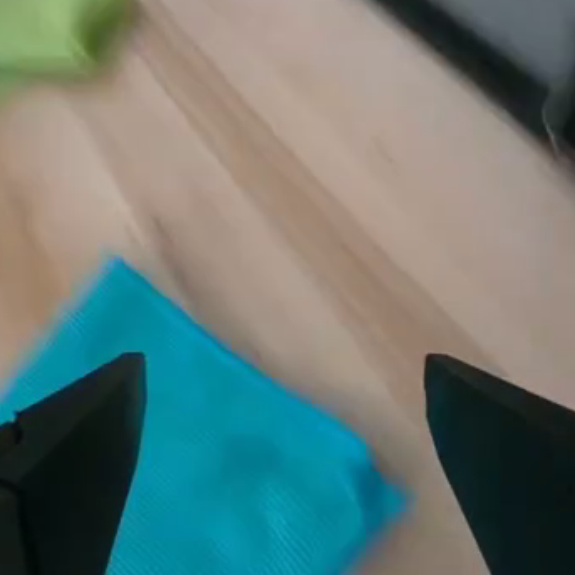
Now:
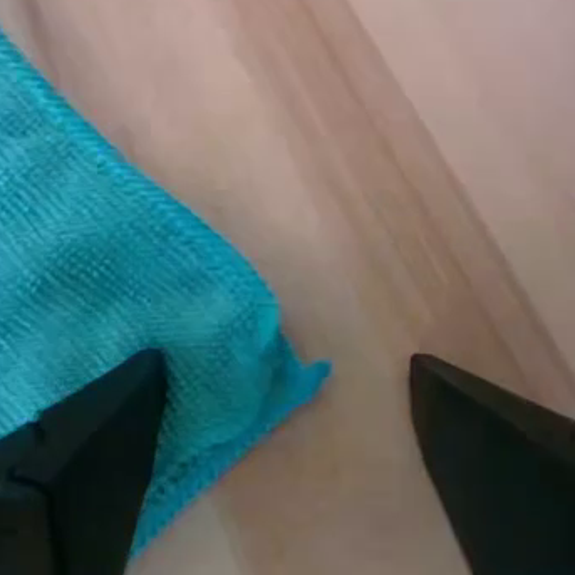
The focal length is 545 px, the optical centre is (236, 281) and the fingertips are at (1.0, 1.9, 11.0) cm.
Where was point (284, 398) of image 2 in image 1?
[383, 512]
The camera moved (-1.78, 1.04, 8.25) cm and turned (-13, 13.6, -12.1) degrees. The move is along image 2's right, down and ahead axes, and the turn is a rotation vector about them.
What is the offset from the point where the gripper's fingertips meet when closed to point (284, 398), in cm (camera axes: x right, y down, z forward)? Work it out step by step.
In image 1: (383, 512)
Lens distortion: small
Corrected for the turn = (383, 512) rotated by (13, -13.6, 12.1) degrees = (211, 383)
Shift in x = 211 − 284 = -73 px
Pixels from centre = 211 − 236 = -25 px
Depth = (focal length × move right − pixels from centre × move ahead) / shift = (545 × (-1.78) − (-25) × 8.25) / (-73) = (-970.1 − (-206.25)) / (-73) = -763.85 / (-73) = 10.5 cm
Right of the camera = (x − centre x) × depth / focal length = (284 − 236) × 10.5 / 545 = 0.9 cm
Down from the camera = (y − centre y) × depth / focal length = (398 − 281) × 10.5 / 545 = 2.3 cm
From the fingertips = (right, down, depth) − fingertips = (0.9, 2.3, 10.5) − (1.0, 1.9, 11.0) = (-0.1, 0.4, -0.5) cm
Is that point where the fingertips would close? yes
